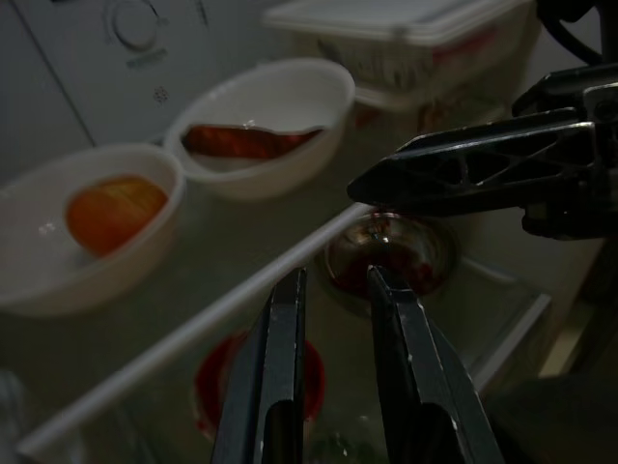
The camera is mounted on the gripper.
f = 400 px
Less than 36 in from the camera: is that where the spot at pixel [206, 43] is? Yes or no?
yes

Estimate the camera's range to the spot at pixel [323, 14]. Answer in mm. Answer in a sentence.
Along the camera's viewing axis, the spot at pixel [323, 14] is 333 mm out.

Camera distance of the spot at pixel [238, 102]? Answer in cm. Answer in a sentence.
The spot at pixel [238, 102] has a depth from the camera of 36.3 cm.

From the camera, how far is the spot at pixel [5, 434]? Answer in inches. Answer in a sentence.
The depth of the spot at pixel [5, 434] is 7.4 in.

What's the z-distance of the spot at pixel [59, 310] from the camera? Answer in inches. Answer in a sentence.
From where the picture was taken, the spot at pixel [59, 310] is about 9.2 in away.

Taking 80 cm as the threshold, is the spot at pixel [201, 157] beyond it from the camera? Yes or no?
no

